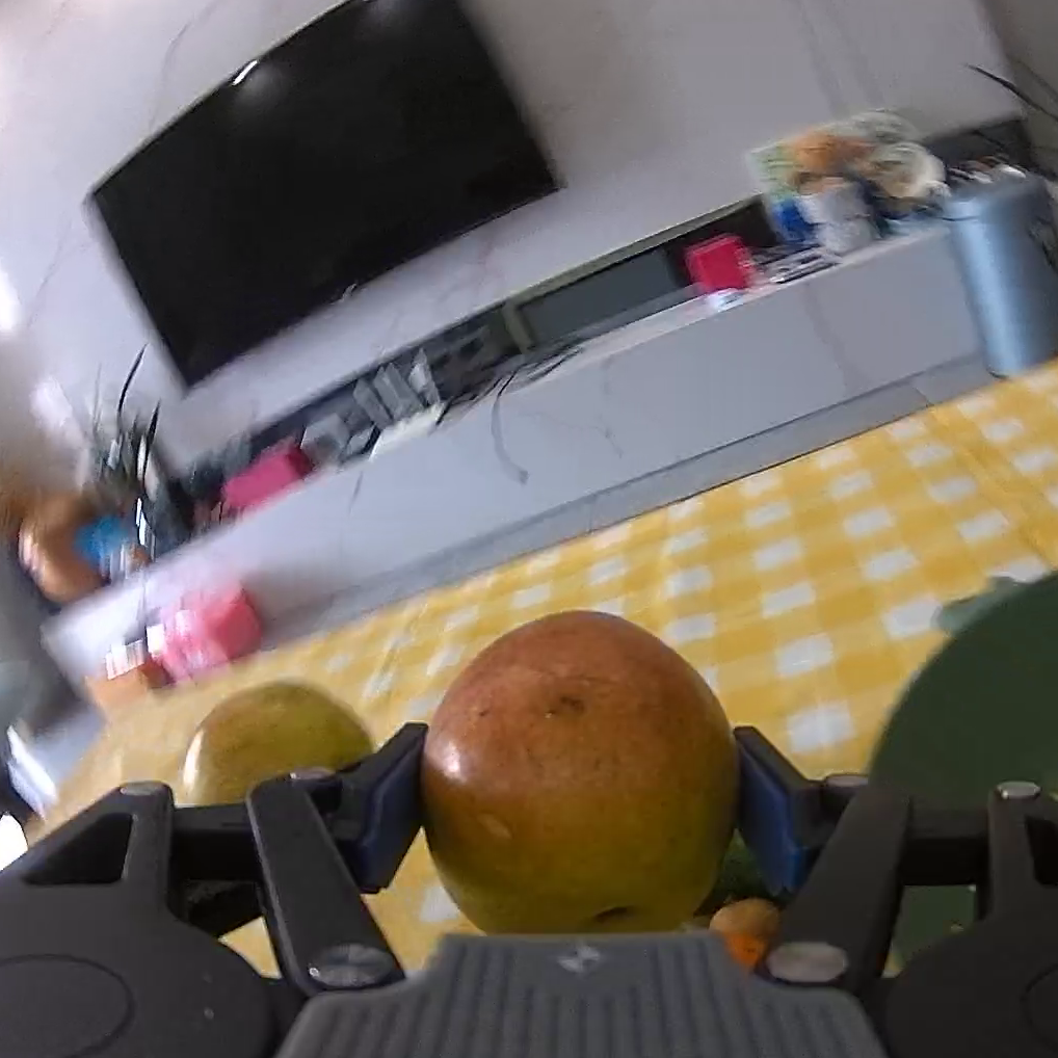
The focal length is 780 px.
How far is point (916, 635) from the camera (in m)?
0.362
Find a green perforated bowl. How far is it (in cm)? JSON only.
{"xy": [989, 719], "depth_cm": 23.5}
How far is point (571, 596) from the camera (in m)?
0.557
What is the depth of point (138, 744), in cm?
68.6
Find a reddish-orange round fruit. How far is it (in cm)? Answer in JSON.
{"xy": [579, 776], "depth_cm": 10.2}
